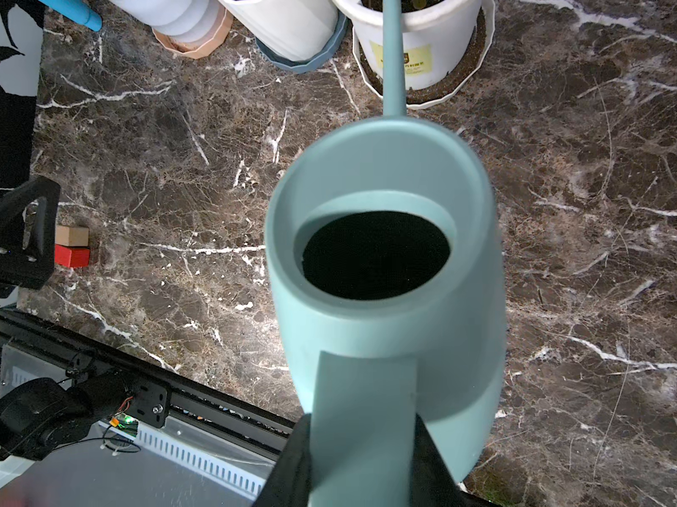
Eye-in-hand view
(1) How far off is point [69, 23] from whoever took this picture in mm? Reply in plain English.
Solution: Maybe 515 millimetres.
(2) Could you estimate how far point [50, 247] is from the camera in mm? Reply in plain English.
Solution: It's about 267 millimetres away.
(3) Which one is more in the foreground, point [425, 68] or point [148, 42]? Reply in plain English.
Solution: The nearer one is point [425, 68].
(4) How much distance separates the camera from point [184, 159] in mm? Reply in plain English.
Solution: I'd say 463 millimetres.
(5) Looking at this photo, what's the depth of point [121, 213] in mm? Reply in plain English.
Solution: Close to 500 millimetres.
(6) Where along the depth axis is point [612, 71], counting from the camera in mm? Reply in plain English.
Solution: About 305 millimetres from the camera.
(7) Tell me the distance between point [121, 213] and point [50, 247]. Measure in mm. Reply in plain English.
Solution: About 263 millimetres.
